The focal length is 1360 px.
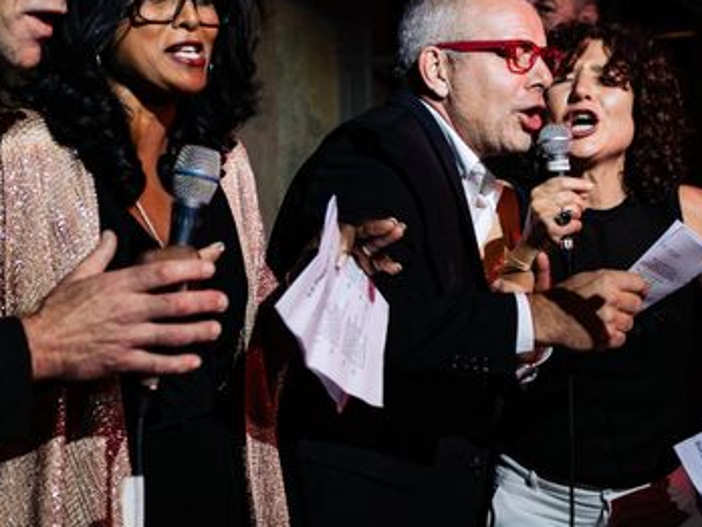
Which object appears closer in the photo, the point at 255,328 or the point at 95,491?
the point at 95,491

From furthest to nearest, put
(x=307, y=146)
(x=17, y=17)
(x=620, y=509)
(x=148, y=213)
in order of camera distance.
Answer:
1. (x=307, y=146)
2. (x=620, y=509)
3. (x=148, y=213)
4. (x=17, y=17)

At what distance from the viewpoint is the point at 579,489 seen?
3.36 meters

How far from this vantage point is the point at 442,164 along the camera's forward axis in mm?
3122

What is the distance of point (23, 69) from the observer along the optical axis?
91.4 inches

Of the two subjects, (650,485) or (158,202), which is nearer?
(158,202)

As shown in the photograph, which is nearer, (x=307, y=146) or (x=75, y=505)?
(x=75, y=505)

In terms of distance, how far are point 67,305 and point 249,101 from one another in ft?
4.31

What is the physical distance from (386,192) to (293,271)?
0.32 metres

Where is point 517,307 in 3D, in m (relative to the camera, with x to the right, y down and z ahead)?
(0.35, 0.09, 2.92)

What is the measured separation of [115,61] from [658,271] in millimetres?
1313

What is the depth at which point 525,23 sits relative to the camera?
11.2ft

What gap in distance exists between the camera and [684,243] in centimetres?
306

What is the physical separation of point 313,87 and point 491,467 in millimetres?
3237

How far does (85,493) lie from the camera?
2.39 m

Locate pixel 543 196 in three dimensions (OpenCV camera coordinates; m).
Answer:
(0.43, -0.15, 3.04)

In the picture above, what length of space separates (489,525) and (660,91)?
1.29 meters

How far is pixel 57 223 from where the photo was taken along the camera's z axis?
249cm

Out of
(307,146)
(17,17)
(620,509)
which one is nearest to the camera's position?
(17,17)

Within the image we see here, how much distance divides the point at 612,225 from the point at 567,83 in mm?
408

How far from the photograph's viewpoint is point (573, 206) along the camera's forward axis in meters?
3.03

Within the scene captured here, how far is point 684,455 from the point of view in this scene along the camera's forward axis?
329 centimetres

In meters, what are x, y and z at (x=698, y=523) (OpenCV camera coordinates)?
(0.85, 0.64, 3.42)
